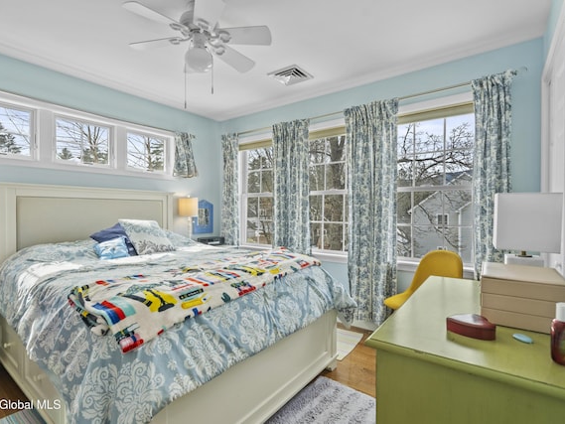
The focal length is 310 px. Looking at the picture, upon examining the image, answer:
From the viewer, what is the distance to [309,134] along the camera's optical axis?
389 cm

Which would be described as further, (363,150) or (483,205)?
(363,150)

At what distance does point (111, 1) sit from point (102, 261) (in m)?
1.88

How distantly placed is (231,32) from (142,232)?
2.01m

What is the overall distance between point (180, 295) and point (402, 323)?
99cm

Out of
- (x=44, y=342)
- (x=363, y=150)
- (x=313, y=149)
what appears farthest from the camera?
(x=313, y=149)

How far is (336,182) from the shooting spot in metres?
3.82

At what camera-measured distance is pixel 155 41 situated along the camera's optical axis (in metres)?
2.20

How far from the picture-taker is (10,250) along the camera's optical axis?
265cm

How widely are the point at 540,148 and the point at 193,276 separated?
282 cm

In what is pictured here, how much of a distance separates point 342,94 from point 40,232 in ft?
11.2

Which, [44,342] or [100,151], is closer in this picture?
[44,342]

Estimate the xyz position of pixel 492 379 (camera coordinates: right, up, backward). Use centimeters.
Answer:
(52, -42, -78)

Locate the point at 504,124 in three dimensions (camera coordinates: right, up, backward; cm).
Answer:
(183, 72, -259)

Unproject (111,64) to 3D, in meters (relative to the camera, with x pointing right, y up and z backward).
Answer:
(-1.67, 1.44, -3.00)

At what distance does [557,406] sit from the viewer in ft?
2.36

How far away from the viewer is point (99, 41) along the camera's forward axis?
260cm

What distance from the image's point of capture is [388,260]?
314cm

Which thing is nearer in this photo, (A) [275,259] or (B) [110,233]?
(A) [275,259]

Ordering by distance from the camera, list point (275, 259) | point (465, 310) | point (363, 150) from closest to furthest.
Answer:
point (465, 310), point (275, 259), point (363, 150)

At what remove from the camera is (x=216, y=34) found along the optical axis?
2217 mm

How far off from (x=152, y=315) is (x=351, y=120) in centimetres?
286

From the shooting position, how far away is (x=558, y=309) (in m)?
0.82
